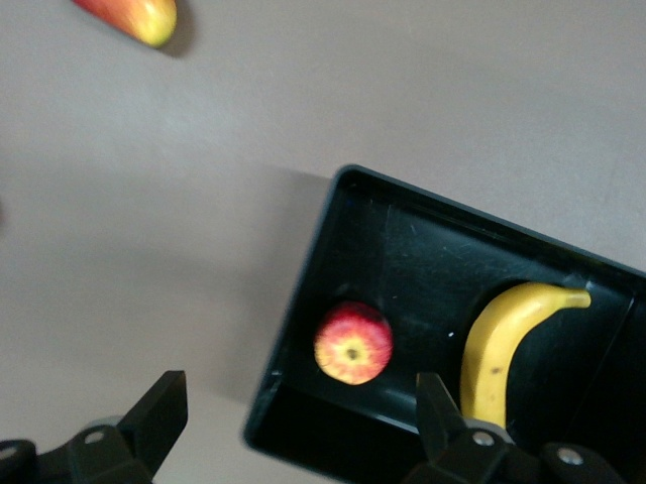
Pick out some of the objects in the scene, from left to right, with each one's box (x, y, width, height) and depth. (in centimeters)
black plastic tray: [244, 166, 402, 318]; 38.9 cm
red apple: [314, 301, 79, 84]; 33.4 cm
yellow banana: [460, 282, 131, 146]; 35.8 cm

